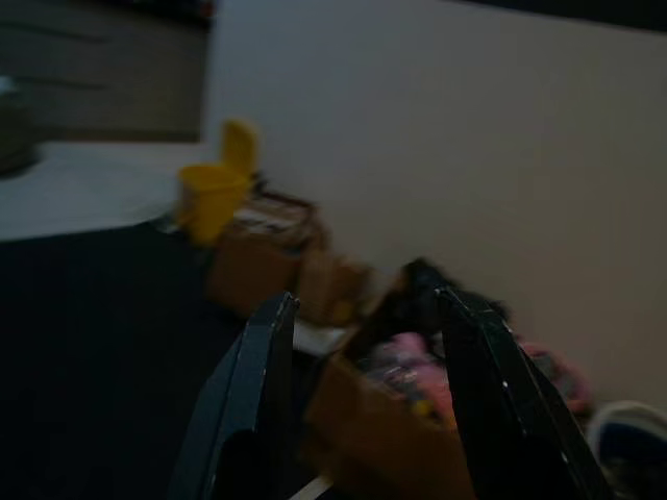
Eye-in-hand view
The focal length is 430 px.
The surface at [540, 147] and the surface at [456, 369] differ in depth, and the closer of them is the surface at [456, 369].
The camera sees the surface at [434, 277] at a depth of 1032 mm.
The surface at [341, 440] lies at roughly 820 mm from the camera.
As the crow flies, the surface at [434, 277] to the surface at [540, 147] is 375 mm.
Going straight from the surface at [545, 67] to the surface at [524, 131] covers 136 mm.
